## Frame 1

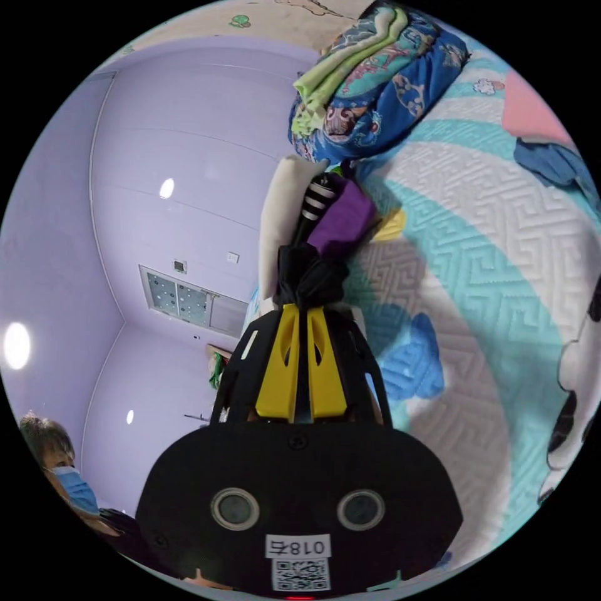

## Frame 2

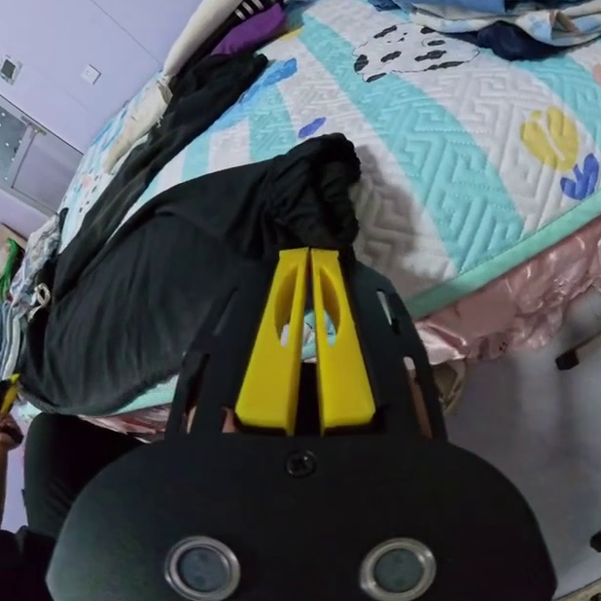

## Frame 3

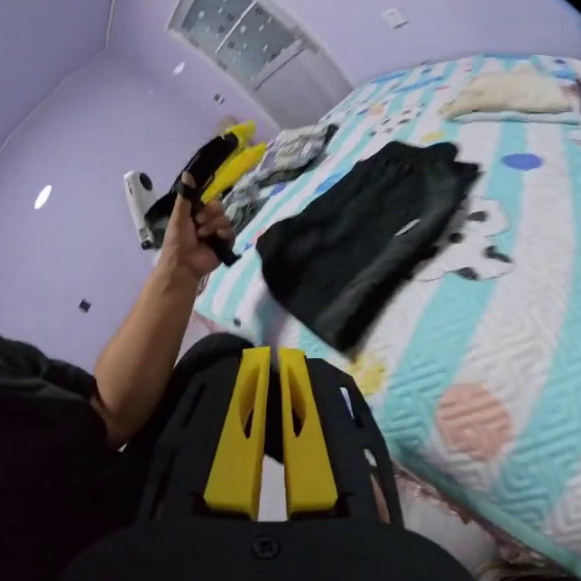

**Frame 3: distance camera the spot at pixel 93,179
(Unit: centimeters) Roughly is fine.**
196 centimetres

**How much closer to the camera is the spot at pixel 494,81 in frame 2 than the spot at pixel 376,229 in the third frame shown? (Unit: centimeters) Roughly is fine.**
20 centimetres

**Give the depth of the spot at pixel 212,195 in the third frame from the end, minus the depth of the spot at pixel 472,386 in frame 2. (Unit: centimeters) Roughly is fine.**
47 centimetres

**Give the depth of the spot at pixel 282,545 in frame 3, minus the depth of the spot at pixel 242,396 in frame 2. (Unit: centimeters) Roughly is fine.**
-3 centimetres

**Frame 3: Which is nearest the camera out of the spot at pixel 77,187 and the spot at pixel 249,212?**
the spot at pixel 249,212

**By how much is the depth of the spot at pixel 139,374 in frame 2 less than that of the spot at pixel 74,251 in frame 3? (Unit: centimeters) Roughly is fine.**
164 centimetres

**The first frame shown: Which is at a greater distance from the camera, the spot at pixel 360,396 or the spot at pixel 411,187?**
the spot at pixel 411,187

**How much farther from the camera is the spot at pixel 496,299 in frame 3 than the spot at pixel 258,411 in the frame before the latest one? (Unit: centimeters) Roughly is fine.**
14 centimetres

